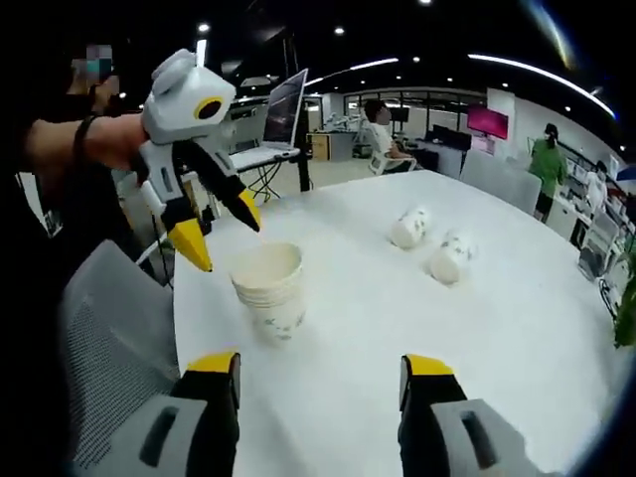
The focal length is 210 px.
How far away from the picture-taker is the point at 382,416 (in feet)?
0.51

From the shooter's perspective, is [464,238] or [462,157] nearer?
[464,238]

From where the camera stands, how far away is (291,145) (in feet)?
1.62

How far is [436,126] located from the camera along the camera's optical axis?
3.26m

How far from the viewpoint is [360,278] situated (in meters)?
0.33

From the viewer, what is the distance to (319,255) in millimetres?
384

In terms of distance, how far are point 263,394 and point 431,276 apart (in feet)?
1.00

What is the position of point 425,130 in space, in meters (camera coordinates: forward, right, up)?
(4.048, 2.671, 3.093)

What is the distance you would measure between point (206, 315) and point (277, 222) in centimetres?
30.2

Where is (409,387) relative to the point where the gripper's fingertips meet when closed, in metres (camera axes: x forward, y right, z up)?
(-0.055, 0.029, -0.004)

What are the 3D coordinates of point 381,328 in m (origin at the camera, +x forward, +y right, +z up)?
(0.248, 0.080, -0.095)

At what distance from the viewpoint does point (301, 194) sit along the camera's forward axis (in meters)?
0.67

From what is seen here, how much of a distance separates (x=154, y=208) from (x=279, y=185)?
3330 millimetres

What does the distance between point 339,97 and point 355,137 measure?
1825 millimetres

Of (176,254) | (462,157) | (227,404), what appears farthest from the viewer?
(462,157)

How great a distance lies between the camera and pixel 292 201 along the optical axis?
62.5 centimetres

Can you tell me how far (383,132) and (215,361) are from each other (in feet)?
7.00

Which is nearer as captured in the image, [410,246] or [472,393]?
[472,393]

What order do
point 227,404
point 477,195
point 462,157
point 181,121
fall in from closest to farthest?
point 227,404 → point 181,121 → point 477,195 → point 462,157

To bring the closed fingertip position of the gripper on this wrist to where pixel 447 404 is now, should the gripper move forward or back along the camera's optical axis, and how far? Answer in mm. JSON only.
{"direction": "back", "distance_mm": 76}

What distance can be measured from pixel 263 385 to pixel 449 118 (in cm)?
572.3

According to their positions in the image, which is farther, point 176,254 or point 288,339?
point 176,254

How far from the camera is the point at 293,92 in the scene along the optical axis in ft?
1.51

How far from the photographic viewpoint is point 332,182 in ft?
10.55

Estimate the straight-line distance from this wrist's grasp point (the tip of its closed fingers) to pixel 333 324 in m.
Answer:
0.14

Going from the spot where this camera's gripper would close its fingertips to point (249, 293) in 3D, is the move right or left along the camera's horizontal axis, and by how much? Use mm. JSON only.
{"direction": "left", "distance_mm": 72}

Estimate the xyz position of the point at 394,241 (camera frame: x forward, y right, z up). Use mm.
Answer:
(394, 149, 25)
